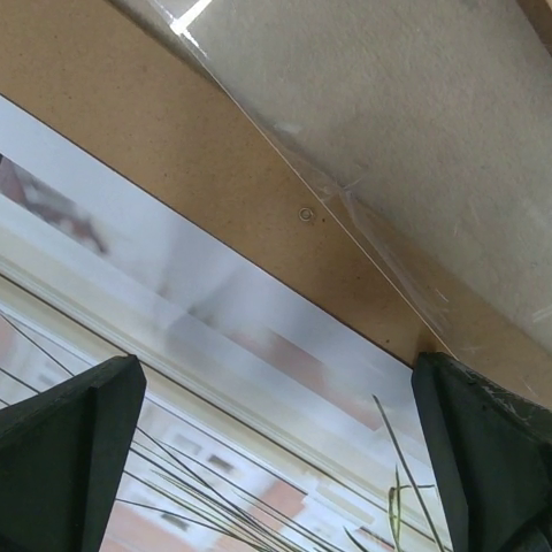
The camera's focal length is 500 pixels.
(1) Check whether the brown backing board at (x=60, y=52) sits less than 4 cm away from the jaw tips. Reply YES or NO.
Solution: NO.
